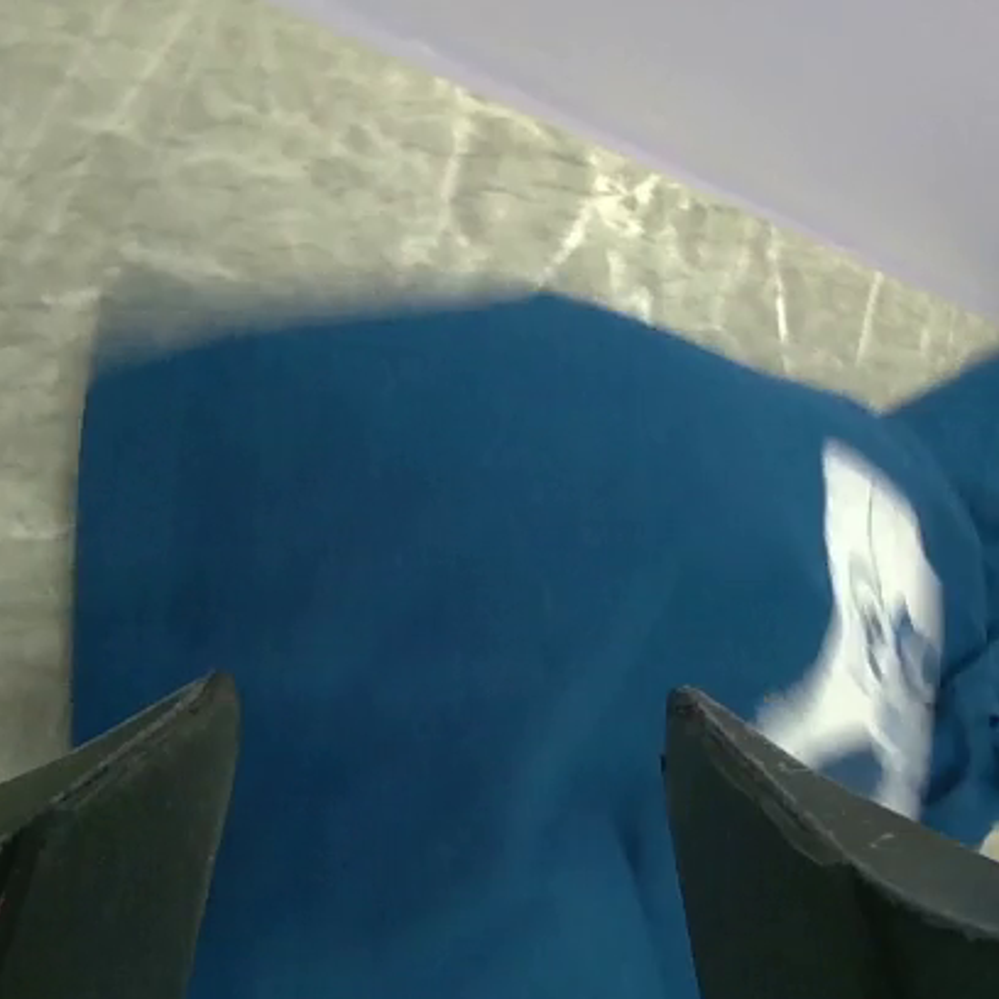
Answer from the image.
Operator: How far to go forward till I'm level with the cloth at pixel (454, 535), in millimeters? Tell me briefly.
Robot: 154 mm ahead.
